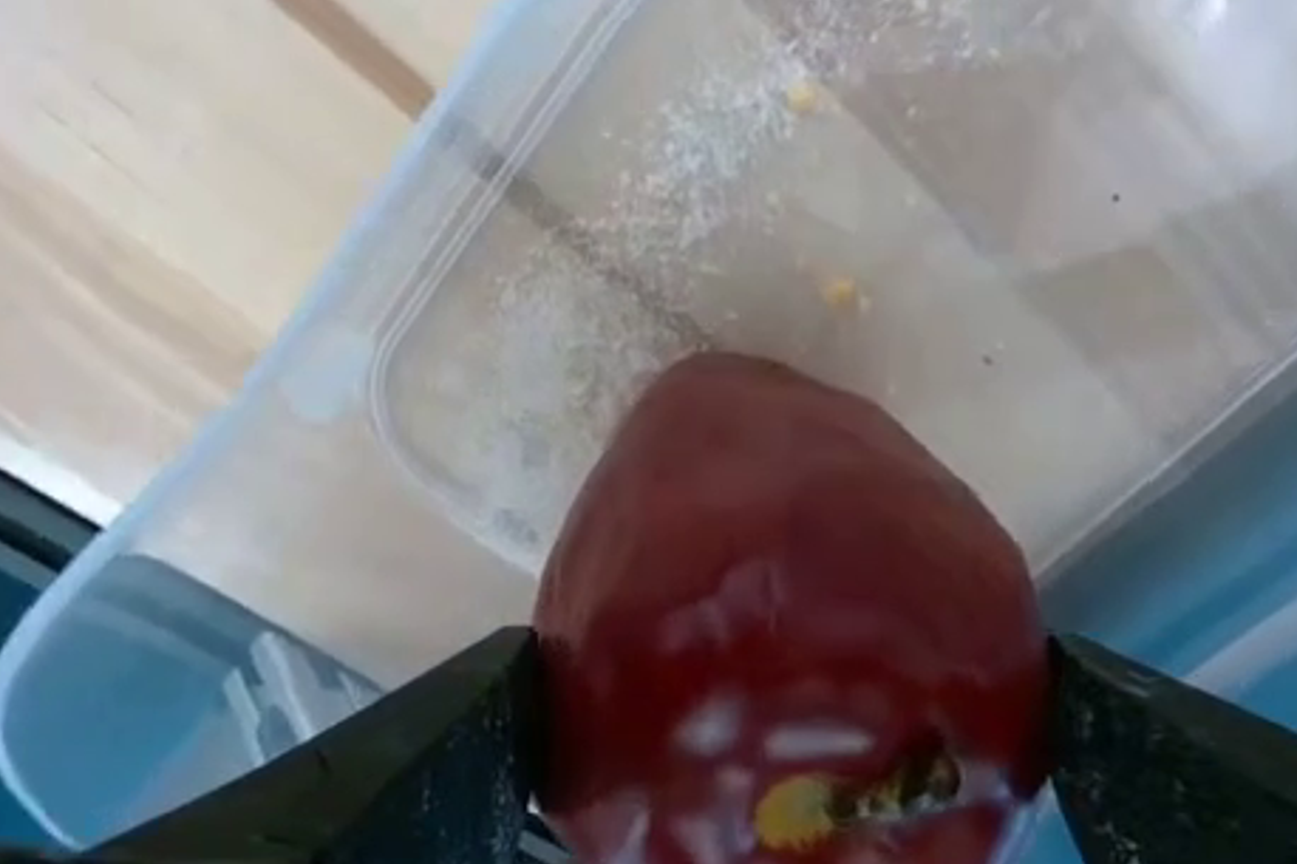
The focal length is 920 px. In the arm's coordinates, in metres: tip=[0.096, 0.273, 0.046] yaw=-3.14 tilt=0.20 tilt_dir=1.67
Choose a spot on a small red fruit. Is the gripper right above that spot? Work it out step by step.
Small red fruit: pixel (788, 650)
Spot straight below the gripper: (800, 670)
Offset right in the image: about -0.004 m
Offset up in the image: about 0.019 m
Image right, in the arm's axes = (cos(yaw), sin(yaw)) = (cos(-3.14), sin(-3.14)) = (-1.000, -0.002)
Image up, in the arm's axes = (-sin(yaw), cos(yaw)) = (0.002, -1.000)
Move = offset right * image right + offset up * image up = -0.004 * (-1.000, -0.002) + 0.019 * (0.002, -1.000) = (0.004, -0.019) m
Goal = tip + move = (0.096, 0.273) + (0.004, -0.019) = (0.100, 0.254) m
Distance to move = sqrt(0.004^2 + (-0.019)^2) = 0.019 m
Lined up (within 0.02 m)? 0.019 < 0.02, so yes
